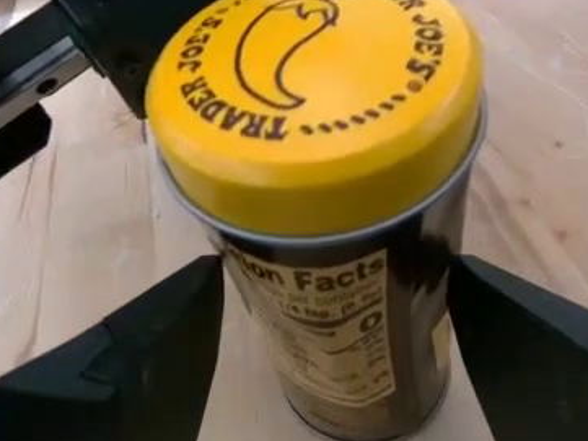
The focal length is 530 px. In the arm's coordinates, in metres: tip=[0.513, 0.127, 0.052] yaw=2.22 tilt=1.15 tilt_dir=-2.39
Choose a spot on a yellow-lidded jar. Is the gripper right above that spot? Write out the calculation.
Yellow-lidded jar: at (316, 80)
Spot straight below the gripper: (343, 286)
Error right in the picture ≈ 0.005 m (as if seen from straight overhead; perspective puts the point's pixel left of the landing spot)
Error up in the picture ≈ -0.004 m
Picture right, in the arm's axes = (cos(yaw), sin(yaw)) = (cos(2.22), sin(2.22)) = (-0.605, 0.797)
Picture up, in the arm's axes = (-sin(yaw), cos(yaw)) = (-0.797, -0.605)
Move = error right × picture right + error up × picture up = 0.005 × (-0.605, 0.797) + (-0.004) × (-0.797, -0.605) = (0.000, 0.006) m
New position = tip + move = (0.513, 0.127) + (0.000, 0.006) = (0.513, 0.133) m
Distance to move = √(0.000² + 0.006²) = 0.006 m
Lined up (within 0.02 m)? 0.006 < 0.02, so yes
